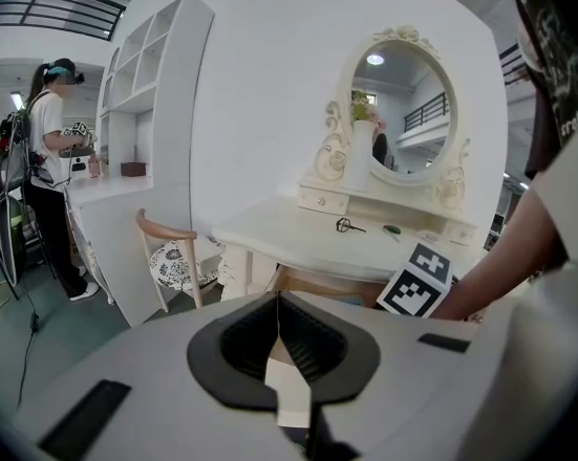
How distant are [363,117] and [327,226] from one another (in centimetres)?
38.2

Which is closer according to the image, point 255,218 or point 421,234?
point 255,218

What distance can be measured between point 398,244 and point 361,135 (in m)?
0.36

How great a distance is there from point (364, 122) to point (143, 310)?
4.499ft

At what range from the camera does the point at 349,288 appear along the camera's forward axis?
37.3 cm

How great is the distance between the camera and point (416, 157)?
0.51 metres

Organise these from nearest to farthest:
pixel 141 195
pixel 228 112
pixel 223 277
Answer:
pixel 223 277, pixel 141 195, pixel 228 112

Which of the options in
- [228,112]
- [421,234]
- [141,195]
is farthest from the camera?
[228,112]

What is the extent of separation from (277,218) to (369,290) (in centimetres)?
29.5

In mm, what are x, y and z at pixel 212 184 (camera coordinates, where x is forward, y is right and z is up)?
(788, -420, 249)

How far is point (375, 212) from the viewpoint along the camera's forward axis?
23.66 inches

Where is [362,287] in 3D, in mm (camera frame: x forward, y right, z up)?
(360, 178, -139)

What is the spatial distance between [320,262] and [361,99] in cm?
51.6

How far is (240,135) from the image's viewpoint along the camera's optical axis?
653 millimetres

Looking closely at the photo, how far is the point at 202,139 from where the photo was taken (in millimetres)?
709

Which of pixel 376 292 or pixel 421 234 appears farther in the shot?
pixel 421 234

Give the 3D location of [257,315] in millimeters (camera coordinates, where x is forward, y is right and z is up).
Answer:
(83, -17, -49)

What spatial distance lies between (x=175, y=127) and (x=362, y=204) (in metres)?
0.97

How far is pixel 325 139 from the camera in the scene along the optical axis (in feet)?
1.81

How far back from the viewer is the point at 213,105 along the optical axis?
24.59 inches

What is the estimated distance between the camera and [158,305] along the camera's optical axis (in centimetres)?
76.3

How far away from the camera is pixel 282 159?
644mm

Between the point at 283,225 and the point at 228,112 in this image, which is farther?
the point at 228,112
